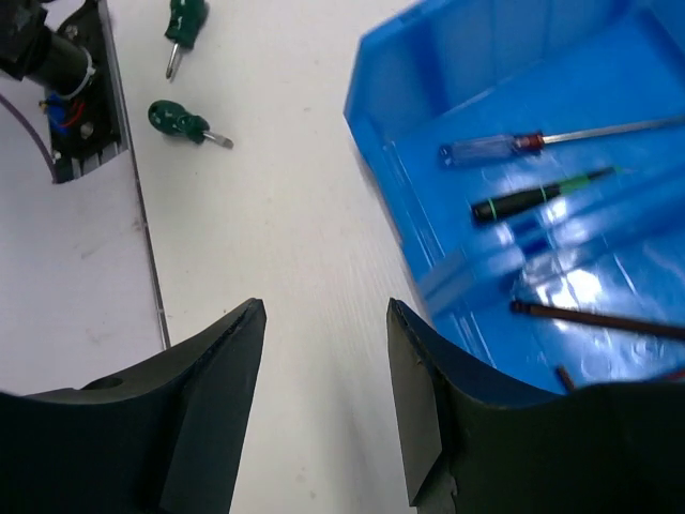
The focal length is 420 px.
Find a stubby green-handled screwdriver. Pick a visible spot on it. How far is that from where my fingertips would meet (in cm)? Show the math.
Where the fingertips would meet: pixel (325, 310), depth ≈ 14.9 cm
Stubby green-handled screwdriver: pixel (167, 115), depth ≈ 41.1 cm
Ahead = object depth - fingertip depth = 41.1 - 14.9 = 26.2 cm
Right of the fingertips ≈ -16.7 cm
Down from the fingertips ≈ -16.3 cm
Straight-line distance = √(ahead² + right² + down²) = √(26.2² + (-16.7)² + (-16.3)²) = 35.1 cm
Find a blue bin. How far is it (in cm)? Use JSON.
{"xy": [453, 70], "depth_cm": 28.9}
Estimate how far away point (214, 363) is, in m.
0.094
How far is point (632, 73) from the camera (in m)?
0.293
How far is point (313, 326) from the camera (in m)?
0.350
